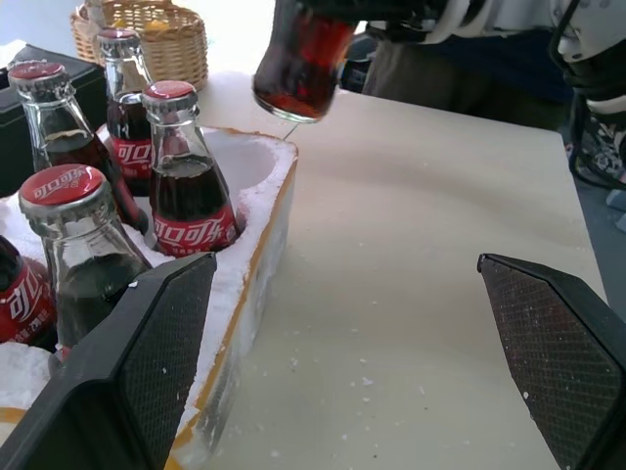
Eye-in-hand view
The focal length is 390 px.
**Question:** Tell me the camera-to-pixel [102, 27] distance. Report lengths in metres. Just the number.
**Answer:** 0.539

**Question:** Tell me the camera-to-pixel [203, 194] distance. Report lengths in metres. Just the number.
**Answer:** 0.229

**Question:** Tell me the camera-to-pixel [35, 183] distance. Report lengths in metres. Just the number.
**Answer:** 0.140

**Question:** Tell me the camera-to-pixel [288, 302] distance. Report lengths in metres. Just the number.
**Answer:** 0.328

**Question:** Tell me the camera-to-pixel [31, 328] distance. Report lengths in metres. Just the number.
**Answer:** 0.199

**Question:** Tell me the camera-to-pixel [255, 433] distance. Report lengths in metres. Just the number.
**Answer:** 0.247

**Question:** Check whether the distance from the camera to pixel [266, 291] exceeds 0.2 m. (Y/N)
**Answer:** Y

